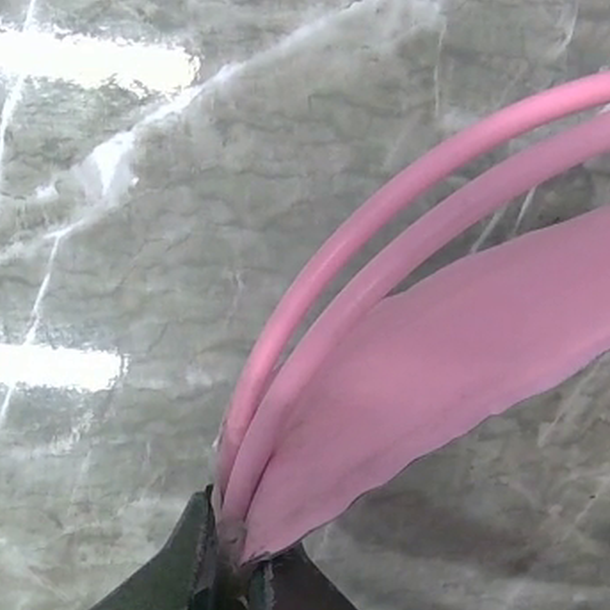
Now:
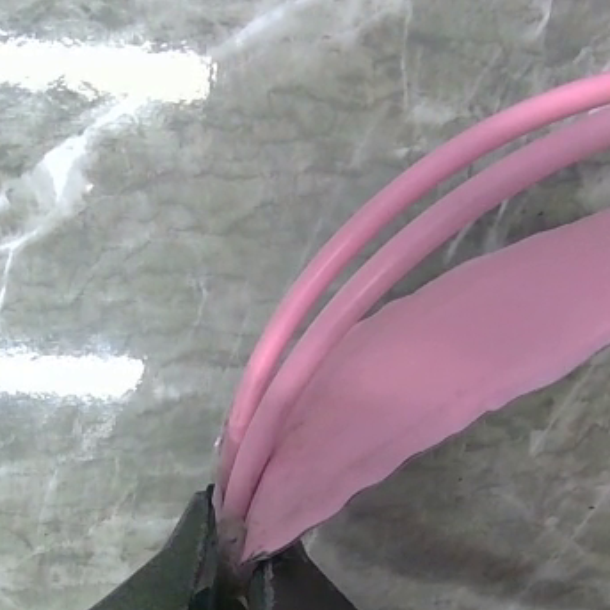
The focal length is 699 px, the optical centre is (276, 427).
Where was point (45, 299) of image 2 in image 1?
[87, 287]
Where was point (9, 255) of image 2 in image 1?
[55, 243]
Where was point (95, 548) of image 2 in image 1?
[123, 529]
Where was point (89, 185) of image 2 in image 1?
[135, 179]
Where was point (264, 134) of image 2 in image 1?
[303, 136]
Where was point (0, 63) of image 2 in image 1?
[56, 59]
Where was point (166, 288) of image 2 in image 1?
[204, 280]
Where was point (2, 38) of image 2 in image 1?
[59, 35]
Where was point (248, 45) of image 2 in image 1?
[292, 51]
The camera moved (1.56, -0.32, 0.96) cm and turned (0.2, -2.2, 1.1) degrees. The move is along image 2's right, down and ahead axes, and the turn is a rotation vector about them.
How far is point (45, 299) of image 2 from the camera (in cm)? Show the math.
Same point in image 1: (87, 287)
Lens distortion: small
Corrected for the turn = (87, 287) rotated by (-0.2, 2.2, -1.1) degrees = (113, 294)
Parallax in x = 113 - 45 = 68 px
Pixels from centre = 113 - 276 = -163 px
Depth = (focal length * move right - pixels from centre * move ahead) / parallax = (699 * 1.56 - (-163) * 0.96) / 68 = (1090.44 - (-156.48)) / 68 = 1246.92 / 68 = 18.3 cm
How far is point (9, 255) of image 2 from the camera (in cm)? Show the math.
Same point in image 1: (55, 243)
Lens distortion: small
Corrected for the turn = (55, 243) rotated by (-0.2, 2.2, -1.1) degrees = (81, 252)
Parallax in x = 81 - 9 = 72 px
Pixels from centre = 81 - 276 = -195 px
Depth = (focal length * move right - pixels from centre * move ahead) / parallax = (699 * 1.56 - (-195) * 0.96) / 72 = (1090.44 - (-187.2)) / 72 = 1277.64 / 72 = 17.7 cm
